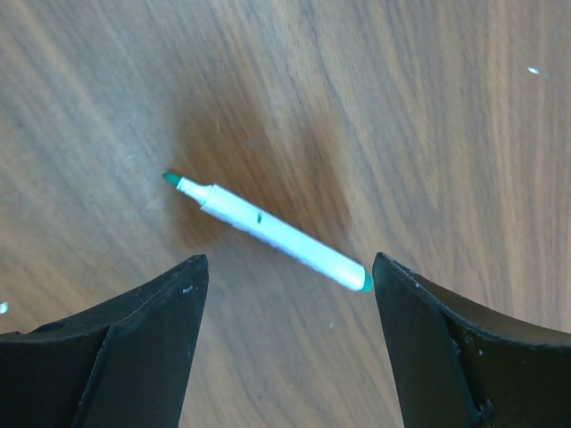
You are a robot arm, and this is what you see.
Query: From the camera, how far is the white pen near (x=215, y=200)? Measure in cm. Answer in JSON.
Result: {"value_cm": 15.2}
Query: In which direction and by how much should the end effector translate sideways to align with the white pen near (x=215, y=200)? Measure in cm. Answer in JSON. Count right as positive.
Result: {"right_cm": -3.2}
